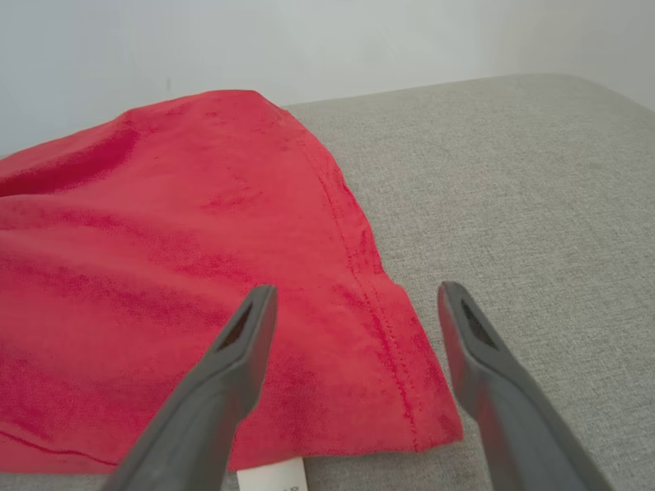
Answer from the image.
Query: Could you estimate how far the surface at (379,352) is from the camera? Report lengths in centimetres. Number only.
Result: 16.1
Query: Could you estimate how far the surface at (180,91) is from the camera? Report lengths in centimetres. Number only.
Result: 58.6
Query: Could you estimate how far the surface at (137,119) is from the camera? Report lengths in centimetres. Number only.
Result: 31.4
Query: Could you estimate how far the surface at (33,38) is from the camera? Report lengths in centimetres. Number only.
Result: 53.7
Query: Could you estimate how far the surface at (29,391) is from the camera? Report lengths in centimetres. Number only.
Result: 17.7
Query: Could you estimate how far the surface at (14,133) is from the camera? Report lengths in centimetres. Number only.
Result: 60.7
